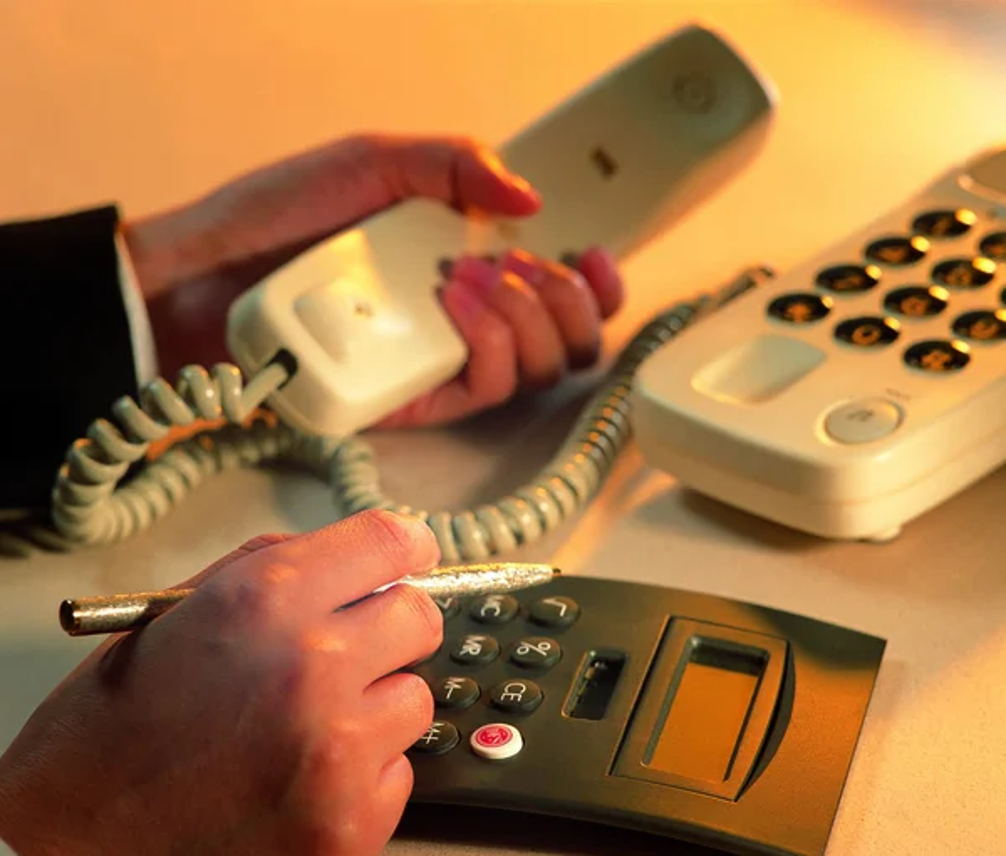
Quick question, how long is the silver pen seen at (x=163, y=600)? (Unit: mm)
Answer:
130 millimeters
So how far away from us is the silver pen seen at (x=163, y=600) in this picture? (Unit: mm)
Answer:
595 millimeters
